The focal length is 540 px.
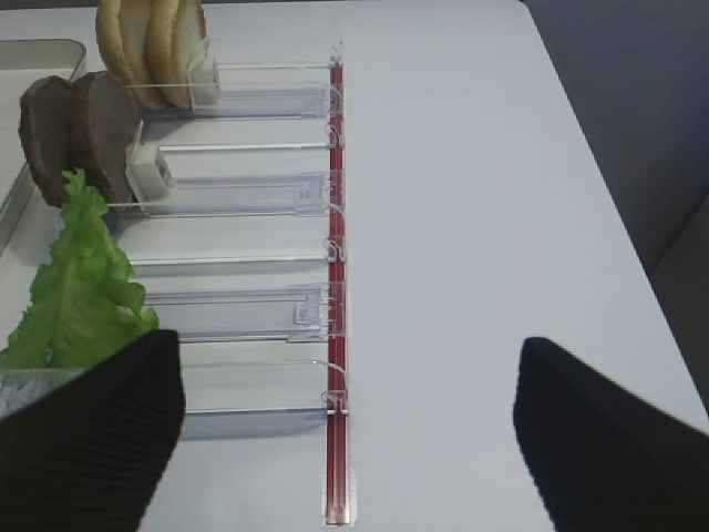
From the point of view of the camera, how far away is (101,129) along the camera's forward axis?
32.5cm

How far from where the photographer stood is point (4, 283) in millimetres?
355

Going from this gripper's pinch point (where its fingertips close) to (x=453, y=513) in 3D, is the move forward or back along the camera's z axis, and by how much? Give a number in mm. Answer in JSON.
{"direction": "forward", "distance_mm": 141}

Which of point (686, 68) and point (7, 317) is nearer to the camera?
point (7, 317)

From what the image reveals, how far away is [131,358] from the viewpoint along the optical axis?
0.10 metres

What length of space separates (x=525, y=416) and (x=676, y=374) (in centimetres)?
24.3

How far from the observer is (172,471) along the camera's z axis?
279 mm

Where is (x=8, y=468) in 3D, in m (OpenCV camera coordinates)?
(-0.041, 0.026, 0.064)

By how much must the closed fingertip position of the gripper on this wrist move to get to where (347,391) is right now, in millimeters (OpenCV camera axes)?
(-5, 55, 181)

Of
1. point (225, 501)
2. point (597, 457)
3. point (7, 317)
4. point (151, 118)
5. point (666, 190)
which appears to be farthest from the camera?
point (666, 190)

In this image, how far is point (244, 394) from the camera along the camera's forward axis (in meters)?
0.30

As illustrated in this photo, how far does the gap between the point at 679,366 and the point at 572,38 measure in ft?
1.46

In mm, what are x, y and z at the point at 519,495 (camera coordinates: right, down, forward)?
(79, 121, 268)

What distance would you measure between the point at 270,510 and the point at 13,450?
0.728 feet

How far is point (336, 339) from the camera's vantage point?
0.32 m

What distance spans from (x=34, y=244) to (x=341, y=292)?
0.707 ft

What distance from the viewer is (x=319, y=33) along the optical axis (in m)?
0.54

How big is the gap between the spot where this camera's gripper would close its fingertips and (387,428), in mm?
183

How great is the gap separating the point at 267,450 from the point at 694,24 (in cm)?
64.1

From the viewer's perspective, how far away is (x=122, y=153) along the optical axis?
35.1cm

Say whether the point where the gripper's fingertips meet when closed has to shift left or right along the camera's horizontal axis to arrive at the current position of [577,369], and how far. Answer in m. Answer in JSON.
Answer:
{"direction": "right", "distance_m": 0.042}

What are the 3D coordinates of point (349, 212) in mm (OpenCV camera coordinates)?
(-6, -27, 389)

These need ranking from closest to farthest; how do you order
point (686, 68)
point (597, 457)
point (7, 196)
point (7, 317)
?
point (597, 457) → point (7, 317) → point (7, 196) → point (686, 68)

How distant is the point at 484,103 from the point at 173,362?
410 mm

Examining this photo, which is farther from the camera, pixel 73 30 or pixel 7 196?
pixel 73 30

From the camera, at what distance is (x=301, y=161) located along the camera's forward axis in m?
0.42
